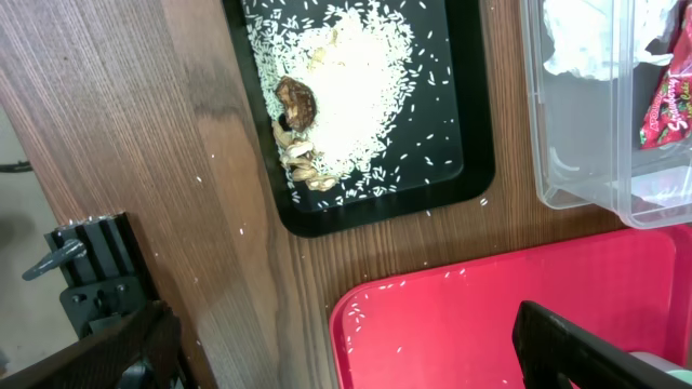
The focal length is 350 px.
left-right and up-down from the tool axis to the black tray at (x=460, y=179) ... 11.0 centimeters to the right, 6.4 centimeters down
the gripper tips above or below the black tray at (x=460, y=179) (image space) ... below
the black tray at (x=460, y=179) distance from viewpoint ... 33.9 centimeters
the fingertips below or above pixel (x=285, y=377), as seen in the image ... above
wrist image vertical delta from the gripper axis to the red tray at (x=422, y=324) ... 22.1 centimeters down
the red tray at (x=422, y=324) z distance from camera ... 38.0 centimeters
